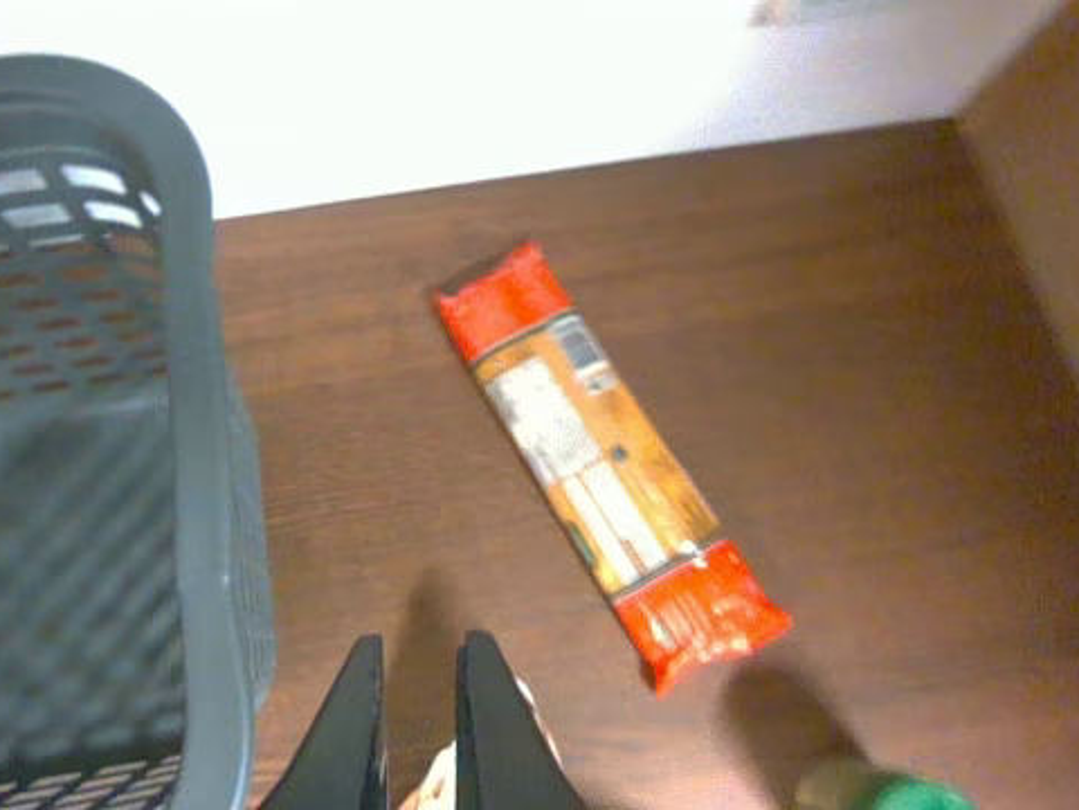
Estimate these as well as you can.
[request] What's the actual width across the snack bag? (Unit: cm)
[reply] 8.6 cm.
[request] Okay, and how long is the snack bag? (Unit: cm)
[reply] 29.7 cm.
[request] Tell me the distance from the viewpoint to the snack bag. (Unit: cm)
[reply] 44.8 cm.
